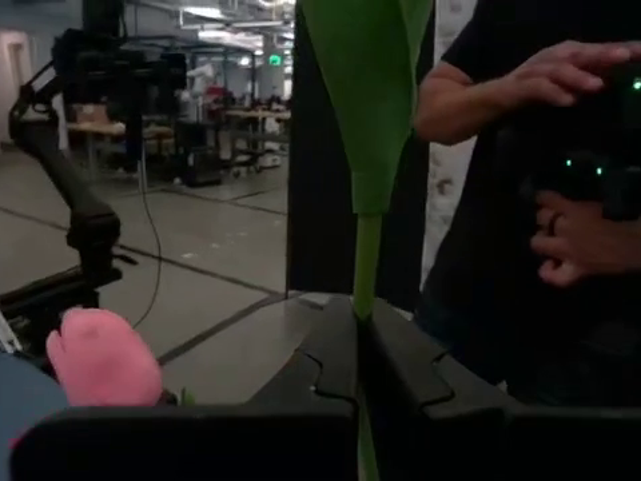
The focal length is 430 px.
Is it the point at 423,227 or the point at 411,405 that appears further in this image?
the point at 423,227

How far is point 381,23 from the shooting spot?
0.07 meters

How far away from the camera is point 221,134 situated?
526.2 centimetres

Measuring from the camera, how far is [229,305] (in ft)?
8.08

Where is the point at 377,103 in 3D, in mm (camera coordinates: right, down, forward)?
(10, -24, 76)

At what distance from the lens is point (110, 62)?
0.71m

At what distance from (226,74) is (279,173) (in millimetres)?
1324

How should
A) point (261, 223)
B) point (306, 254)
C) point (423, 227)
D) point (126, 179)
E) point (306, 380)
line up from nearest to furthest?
point (306, 380) → point (423, 227) → point (306, 254) → point (261, 223) → point (126, 179)

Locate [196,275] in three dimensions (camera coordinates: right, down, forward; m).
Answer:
(-0.810, 0.233, 2.844)

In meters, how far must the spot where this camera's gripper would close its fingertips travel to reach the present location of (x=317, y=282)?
2.42

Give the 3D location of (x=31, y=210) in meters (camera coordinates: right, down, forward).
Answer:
(-2.762, -0.287, 4.134)

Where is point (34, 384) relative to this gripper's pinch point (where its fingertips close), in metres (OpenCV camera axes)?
(-0.397, 0.173, 0.471)

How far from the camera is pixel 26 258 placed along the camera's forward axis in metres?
3.01

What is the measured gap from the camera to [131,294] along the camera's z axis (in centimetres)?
255.4

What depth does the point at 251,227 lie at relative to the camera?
390.2 centimetres

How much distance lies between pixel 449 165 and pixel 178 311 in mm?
1611

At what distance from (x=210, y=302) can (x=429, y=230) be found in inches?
50.77

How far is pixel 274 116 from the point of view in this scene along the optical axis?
5.26m

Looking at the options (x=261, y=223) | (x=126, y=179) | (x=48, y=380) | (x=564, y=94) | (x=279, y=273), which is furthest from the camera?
(x=126, y=179)

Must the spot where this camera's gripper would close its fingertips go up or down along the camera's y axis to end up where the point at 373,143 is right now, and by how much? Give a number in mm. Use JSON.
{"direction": "up", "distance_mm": 38}

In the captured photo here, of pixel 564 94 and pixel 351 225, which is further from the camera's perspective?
pixel 351 225

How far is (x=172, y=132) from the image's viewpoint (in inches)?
201.52

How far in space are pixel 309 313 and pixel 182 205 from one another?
2674 mm

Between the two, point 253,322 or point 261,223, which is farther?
point 261,223

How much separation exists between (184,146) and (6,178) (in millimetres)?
2209

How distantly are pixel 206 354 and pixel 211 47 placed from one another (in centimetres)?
418.6

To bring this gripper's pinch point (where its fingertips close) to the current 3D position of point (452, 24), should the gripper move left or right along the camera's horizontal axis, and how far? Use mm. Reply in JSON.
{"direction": "right", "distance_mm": 556}
